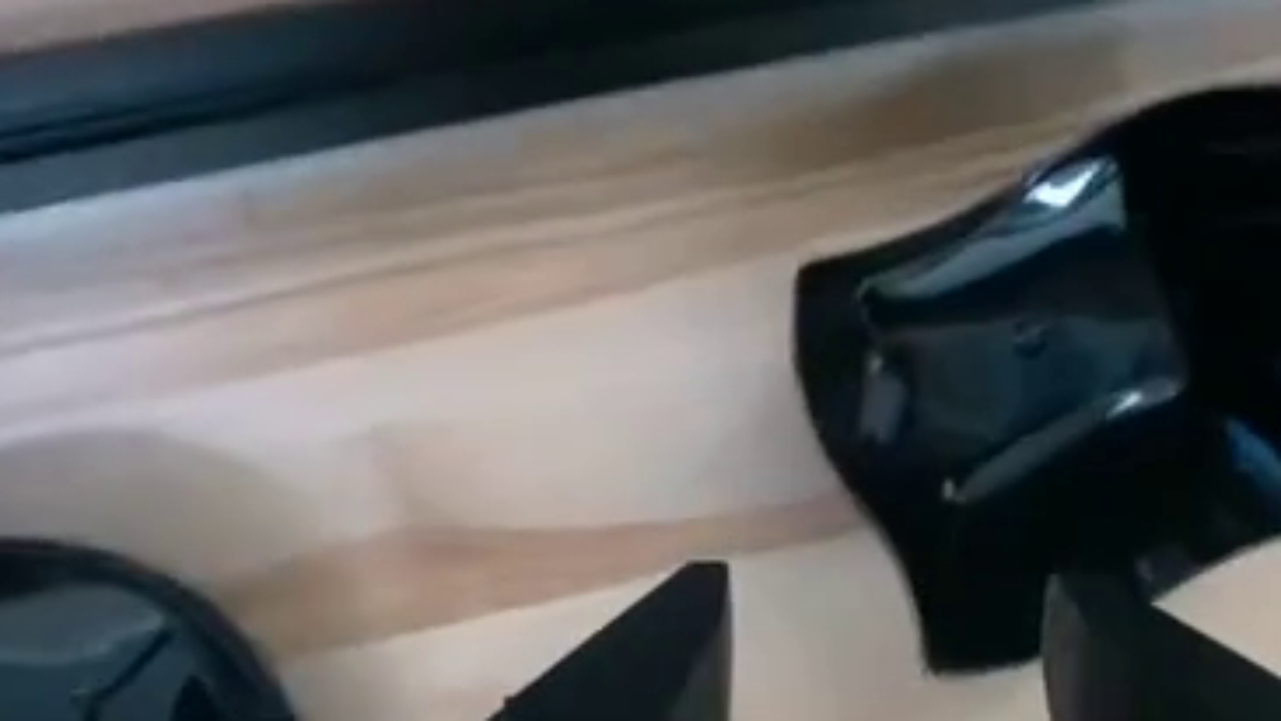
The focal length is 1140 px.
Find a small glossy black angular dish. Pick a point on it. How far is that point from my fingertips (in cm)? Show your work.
Where the fingertips would meet: at (911, 628), depth ≈ 11.0 cm
Small glossy black angular dish: at (1083, 372), depth ≈ 19.3 cm
Ahead = object depth - fingertip depth = 19.3 - 11.0 = 8.3 cm
Right of the fingertips ≈ 3.7 cm
Down from the fingertips ≈ -2.9 cm
Distance = √(ahead² + right² + down²) = √(8.3² + 3.7² + (-2.9)²) = 9.5 cm
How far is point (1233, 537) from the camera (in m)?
0.20
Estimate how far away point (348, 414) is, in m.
0.19
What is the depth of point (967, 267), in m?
0.19
